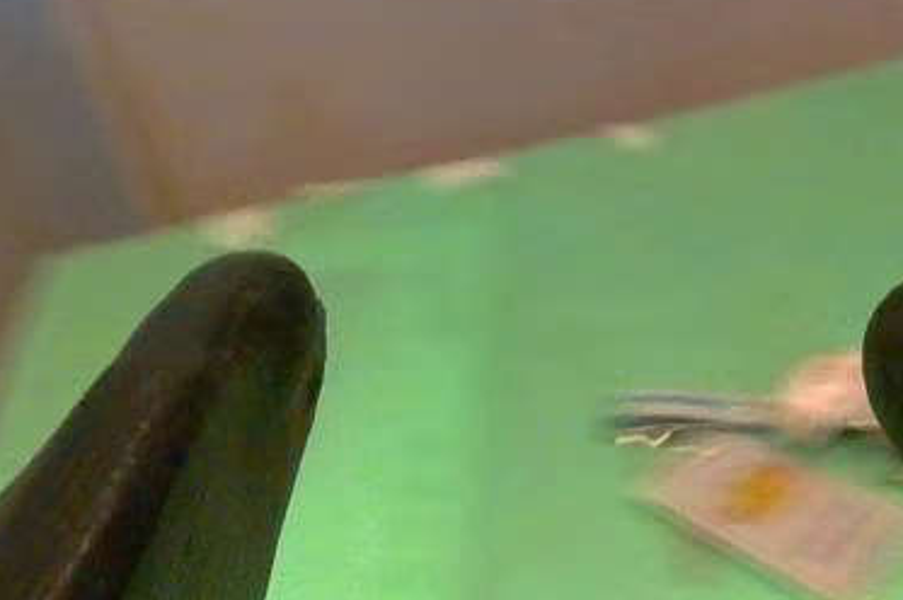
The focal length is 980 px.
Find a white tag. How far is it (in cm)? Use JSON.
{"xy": [824, 533], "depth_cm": 34.5}
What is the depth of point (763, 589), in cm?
33.4
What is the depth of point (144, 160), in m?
0.995
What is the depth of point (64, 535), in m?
0.060
